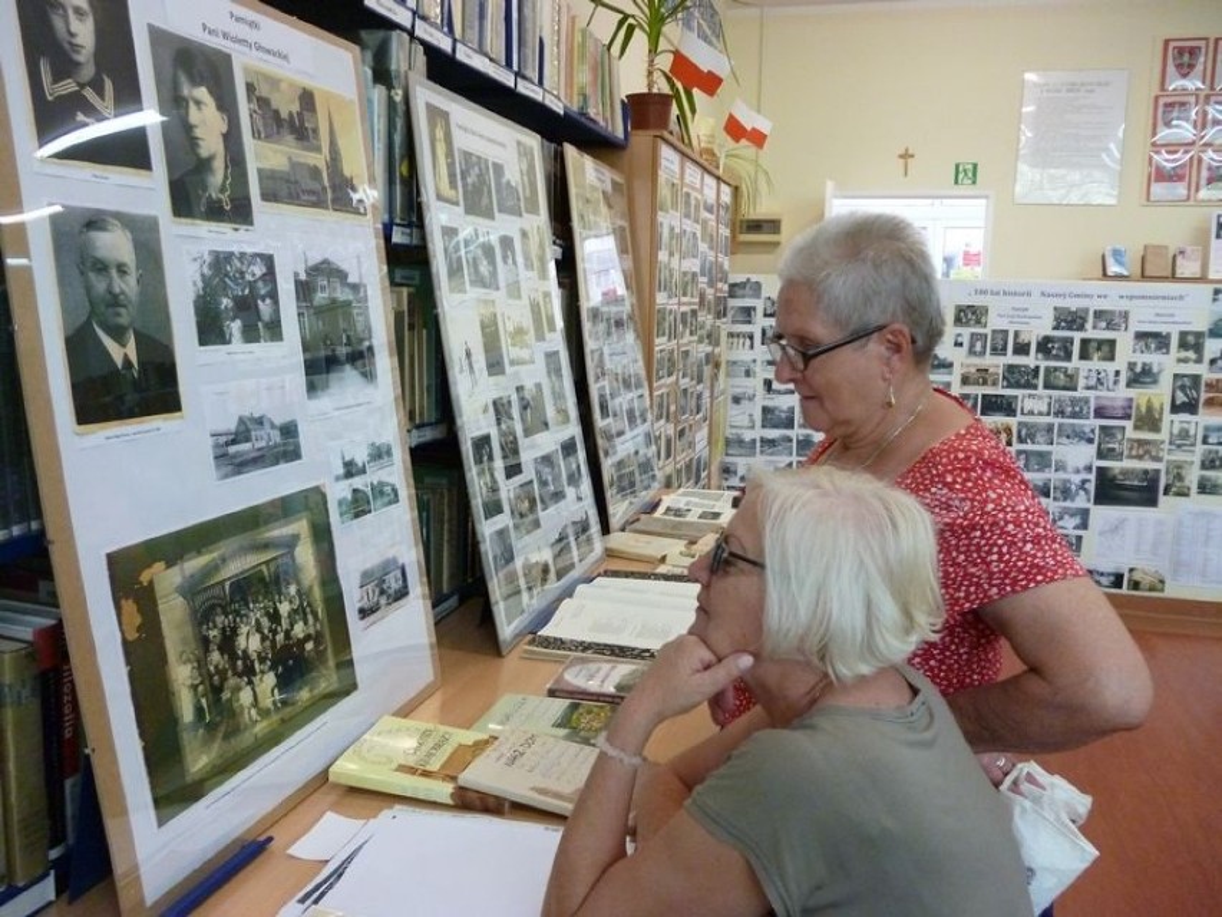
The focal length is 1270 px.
**Length of the framed portrait of man seen at (115, 316) (longest side)? In meters, please. Just the number.**
0.17

**Say which is more distant from the camera: the eyeglasses seen at (809, 355) or the poster with photographs grid seen at (504, 358).**
poster with photographs grid

**The poster with photographs grid seen at (504, 358) is how far from the eyeglasses seen at (809, 355)? In meters, please. Just the number.**
0.47

**How far would I have to move to get from the book cover seen at (415, 762) to the framed portrait of man seen at (115, 316) in a straight line? In meters, please. Just the number.**
0.51

**depth from camera for the book cover seen at (415, 762)
In meters, please. Just the number.**
1.23

